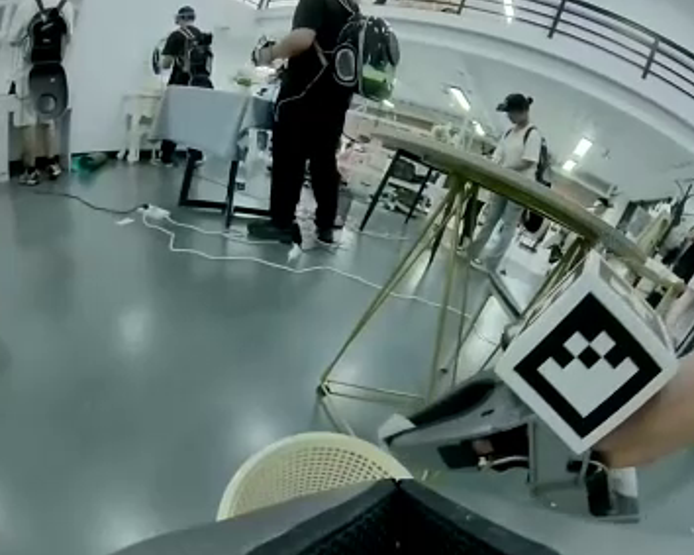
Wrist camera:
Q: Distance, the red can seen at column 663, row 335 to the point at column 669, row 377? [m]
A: I'd need a view that shows the red can, and this one doesn't.
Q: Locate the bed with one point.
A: I can't tell, because I don't see any bed.
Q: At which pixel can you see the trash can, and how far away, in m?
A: column 297, row 471, 0.402 metres
